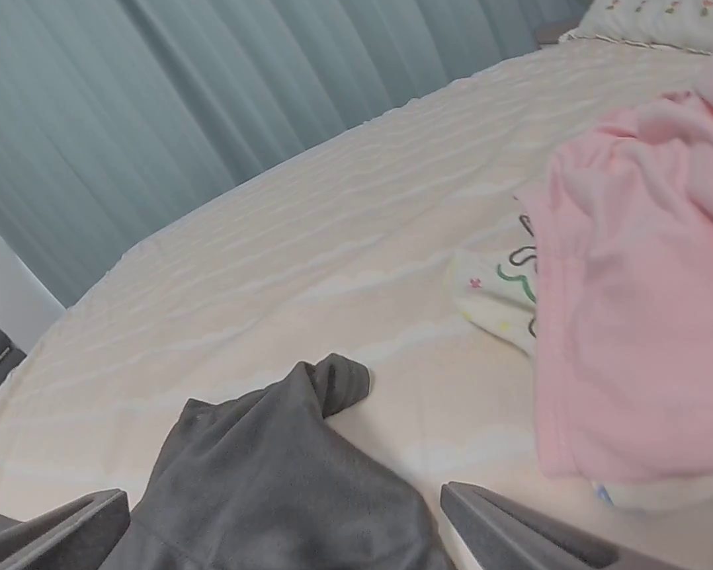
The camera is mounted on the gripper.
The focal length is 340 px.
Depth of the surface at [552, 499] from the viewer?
10.7cm
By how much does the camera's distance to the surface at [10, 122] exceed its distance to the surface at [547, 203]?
93.3cm
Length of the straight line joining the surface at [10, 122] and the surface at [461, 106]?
204.1cm
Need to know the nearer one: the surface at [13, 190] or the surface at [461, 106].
The surface at [461, 106]
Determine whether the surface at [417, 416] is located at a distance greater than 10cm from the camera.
Yes
